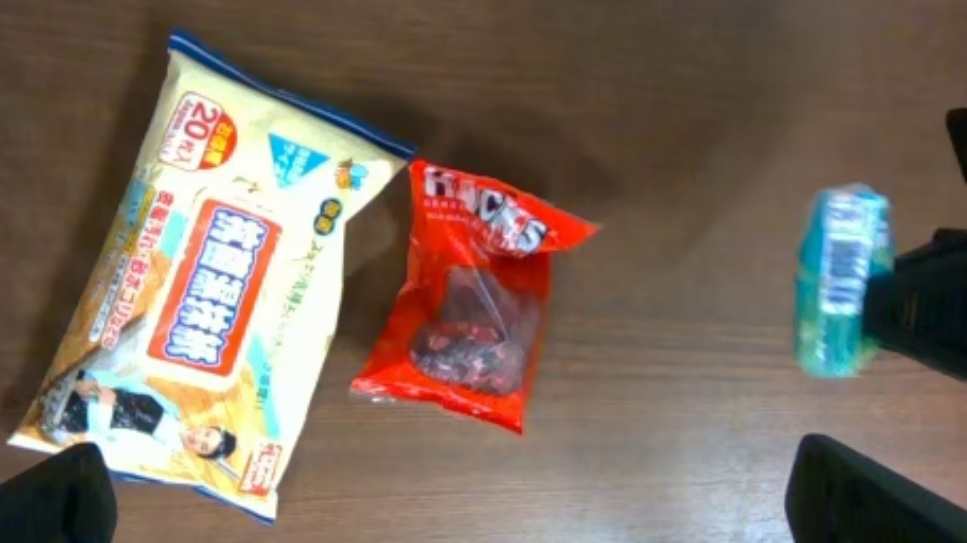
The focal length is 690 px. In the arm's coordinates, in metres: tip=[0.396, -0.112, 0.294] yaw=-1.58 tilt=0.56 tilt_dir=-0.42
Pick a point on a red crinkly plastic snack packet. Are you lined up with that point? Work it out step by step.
Red crinkly plastic snack packet: pixel (456, 351)
Going straight down, the gripper lands at: (325, 323)
Offset right in the picture ~ 0.066 m
Offset up in the picture ~ -0.013 m
Picture right, in the arm's axes = (cos(yaw), sin(yaw)) = (cos(-1.58), sin(-1.58)) = (-0.009, -1.000)
Picture up, in the arm's axes = (-sin(yaw), cos(yaw)) = (1.000, -0.009)
Move = offset right * picture right + offset up * picture up = 0.066 * (-0.009, -1.000) + (-0.013) * (1.000, -0.009) = (-0.014, -0.066) m
Goal = tip + move = (0.396, -0.112) + (-0.014, -0.066) = (0.382, -0.178) m
Distance to move = sqrt((-0.014)**2 + (-0.066)**2) = 0.067 m
Lined up (within 0.02 m)? 0.067 >= 0.02, so no
